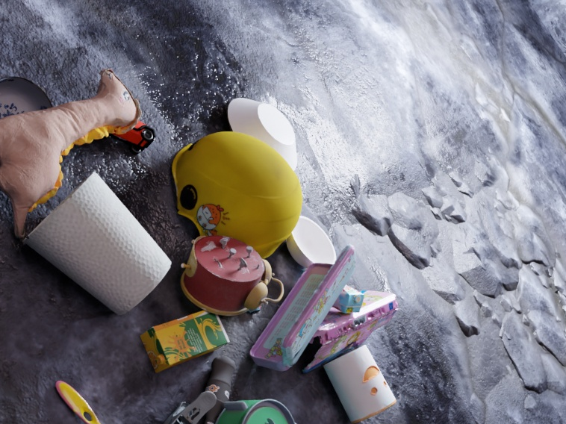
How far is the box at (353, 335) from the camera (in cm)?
117.7
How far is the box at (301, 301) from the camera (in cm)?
106.5
